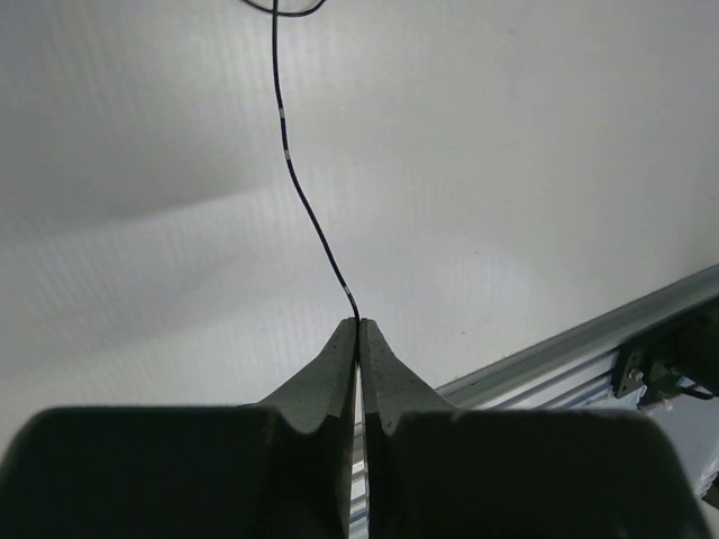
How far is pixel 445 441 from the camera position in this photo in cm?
3.1

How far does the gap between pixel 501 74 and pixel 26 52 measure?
0.203m

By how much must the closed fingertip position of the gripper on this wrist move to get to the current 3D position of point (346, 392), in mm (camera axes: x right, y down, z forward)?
(2, 4, -64)

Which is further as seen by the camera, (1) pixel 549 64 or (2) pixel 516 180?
(2) pixel 516 180

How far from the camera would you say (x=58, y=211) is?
6.71 inches

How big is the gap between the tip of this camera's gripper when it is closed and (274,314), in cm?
9.1

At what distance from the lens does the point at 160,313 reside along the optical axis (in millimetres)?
207

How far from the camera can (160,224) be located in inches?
7.40

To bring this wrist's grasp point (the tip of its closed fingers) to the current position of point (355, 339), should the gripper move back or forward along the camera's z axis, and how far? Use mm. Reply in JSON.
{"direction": "back", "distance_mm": 31}

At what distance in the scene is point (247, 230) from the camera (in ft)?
0.675

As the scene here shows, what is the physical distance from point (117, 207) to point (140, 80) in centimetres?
5.0

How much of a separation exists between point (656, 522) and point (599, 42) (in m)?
0.286

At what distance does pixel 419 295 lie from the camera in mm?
271

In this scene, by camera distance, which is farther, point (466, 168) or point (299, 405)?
point (466, 168)

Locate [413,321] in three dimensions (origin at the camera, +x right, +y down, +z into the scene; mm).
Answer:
(43, 25, 280)

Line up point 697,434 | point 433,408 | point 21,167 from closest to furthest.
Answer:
point 433,408 → point 21,167 → point 697,434

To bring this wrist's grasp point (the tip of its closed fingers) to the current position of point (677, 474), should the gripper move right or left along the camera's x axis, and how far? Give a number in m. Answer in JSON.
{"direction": "right", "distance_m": 0.025}

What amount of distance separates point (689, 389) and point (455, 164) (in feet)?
1.358

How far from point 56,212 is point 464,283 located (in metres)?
0.221

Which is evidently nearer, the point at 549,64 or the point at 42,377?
the point at 42,377

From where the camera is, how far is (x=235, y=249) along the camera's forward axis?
20.7cm

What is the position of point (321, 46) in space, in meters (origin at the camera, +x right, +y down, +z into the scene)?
(-0.010, -0.098, 0.182)

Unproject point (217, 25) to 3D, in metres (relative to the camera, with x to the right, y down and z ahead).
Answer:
(-0.048, -0.096, 0.163)

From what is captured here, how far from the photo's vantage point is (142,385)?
22.0 centimetres

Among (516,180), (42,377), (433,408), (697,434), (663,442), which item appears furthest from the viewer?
(697,434)

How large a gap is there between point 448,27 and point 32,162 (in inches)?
7.15

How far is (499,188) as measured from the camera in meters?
0.258
